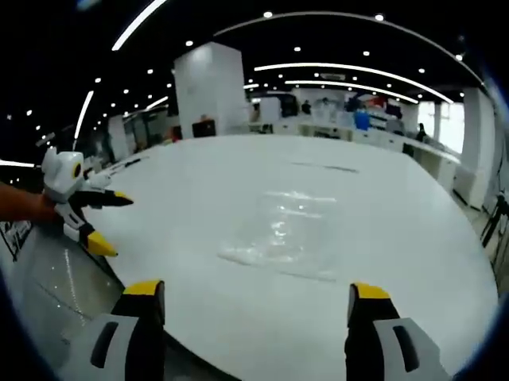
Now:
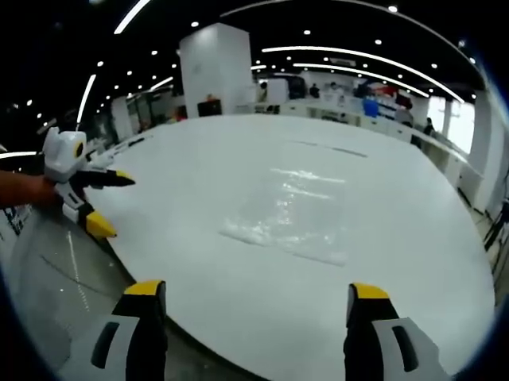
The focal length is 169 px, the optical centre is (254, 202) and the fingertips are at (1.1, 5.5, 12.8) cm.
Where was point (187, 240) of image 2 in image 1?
[185, 261]
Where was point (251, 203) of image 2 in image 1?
[246, 225]
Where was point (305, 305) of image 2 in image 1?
[301, 319]
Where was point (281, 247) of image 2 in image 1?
[276, 267]
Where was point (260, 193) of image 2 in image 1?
[254, 215]
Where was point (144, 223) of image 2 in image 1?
[142, 243]
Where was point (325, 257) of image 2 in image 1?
[319, 274]
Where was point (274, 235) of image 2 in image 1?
[269, 255]
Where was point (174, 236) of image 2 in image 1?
[172, 258]
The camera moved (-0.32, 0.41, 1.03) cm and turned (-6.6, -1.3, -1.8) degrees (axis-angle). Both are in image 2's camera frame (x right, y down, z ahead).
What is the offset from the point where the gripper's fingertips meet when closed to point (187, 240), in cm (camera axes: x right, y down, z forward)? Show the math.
Same point in image 1: (185, 261)
Lens distortion: small
Corrected for the turn = (185, 261) rotated by (6.6, 1.3, 1.8) degrees = (190, 237)
Shift in x = 190 − 187 = 3 px, too small to triangulate
Depth ≈ 22.2 cm
Right of the camera ≈ -9.6 cm
Down from the camera ≈ 5.4 cm
From the fingertips = (right, down, depth) − fingertips = (-9.6, 5.4, 22.2) − (1.1, 5.5, 12.8) = (-10.7, -0.1, 9.4) cm
Would closing now pinch that exact spot? no
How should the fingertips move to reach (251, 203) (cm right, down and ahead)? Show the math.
Same point in image 1: (246, 225)
Lens distortion: small
Corrected for the turn = (246, 225) rotated by (6.6, 1.3, 1.8) degrees = (249, 205)
Shift in x = 249 − 251 = -2 px, too small to triangulate
Depth ≈ 28.1 cm
Right of the camera = (x − centre x) × depth / focal length = (251 − 254) × 28.1 / 169 = -0.5 cm
Down from the camera = (y − centre y) × depth / focal length = (203 − 202) × 28.1 / 169 = 0.2 cm
From the fingertips = (right, down, depth) − fingertips = (-0.5, 0.2, 28.1) − (1.1, 5.5, 12.8) = (-1.6, -5.3, 15.3) cm
Would closing now pinch that exact spot? no
